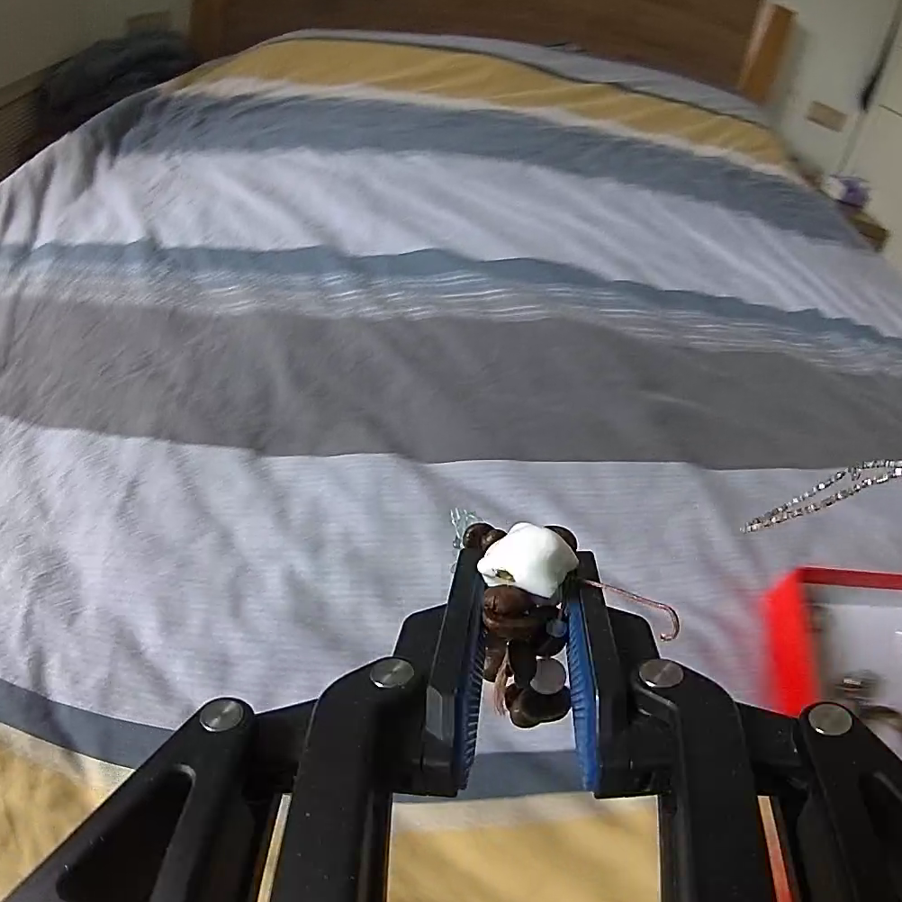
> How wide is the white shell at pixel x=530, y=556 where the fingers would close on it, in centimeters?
About 1.7 centimeters.
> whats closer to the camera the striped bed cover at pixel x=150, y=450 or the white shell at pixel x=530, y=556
I'd say the white shell.
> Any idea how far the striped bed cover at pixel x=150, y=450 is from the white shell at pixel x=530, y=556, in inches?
About 12.2 inches.
